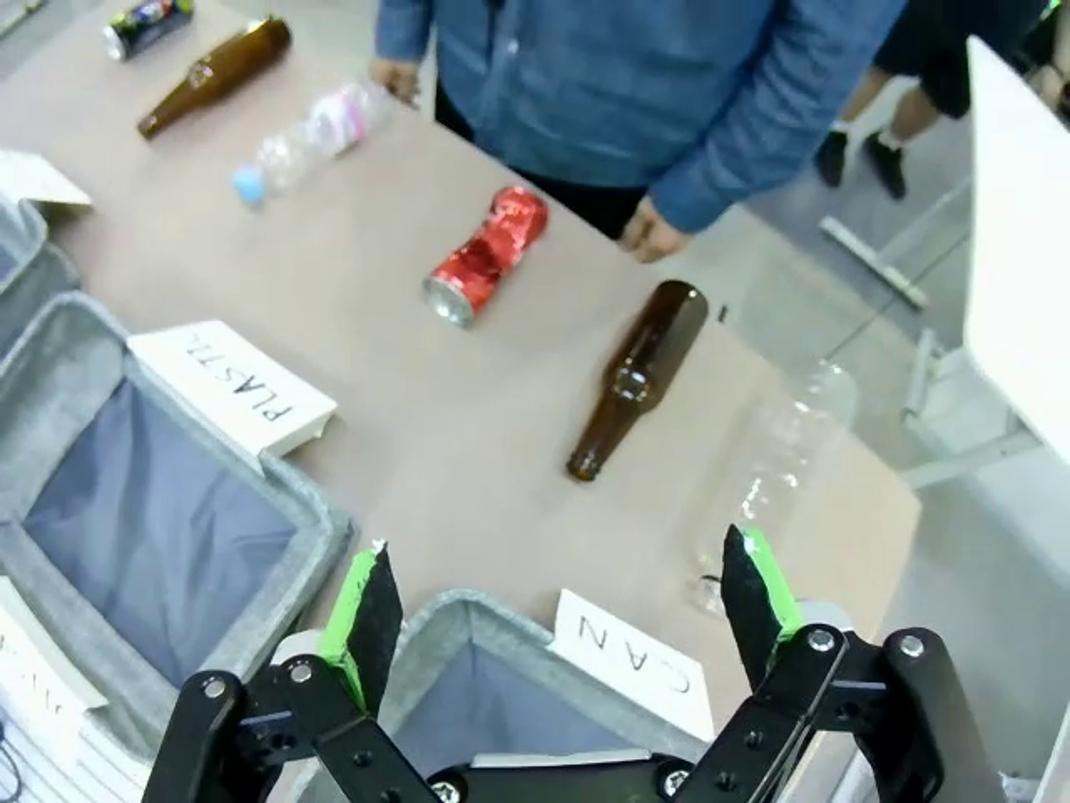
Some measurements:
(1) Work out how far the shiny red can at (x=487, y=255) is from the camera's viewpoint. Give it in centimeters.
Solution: 48.4 centimeters
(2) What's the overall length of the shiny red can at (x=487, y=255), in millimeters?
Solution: 132 millimeters
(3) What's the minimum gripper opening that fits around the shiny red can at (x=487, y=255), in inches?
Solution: 1.7 inches
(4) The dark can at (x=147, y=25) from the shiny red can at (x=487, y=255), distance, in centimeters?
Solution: 52.8 centimeters
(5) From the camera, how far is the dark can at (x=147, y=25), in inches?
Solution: 19.9 inches
